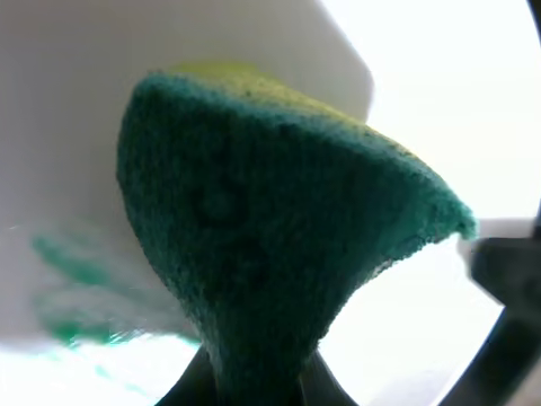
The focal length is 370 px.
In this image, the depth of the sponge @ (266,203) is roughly 2.5 inches.
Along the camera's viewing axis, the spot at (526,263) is 4.5 inches out.
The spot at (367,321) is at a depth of 5.2 inches.
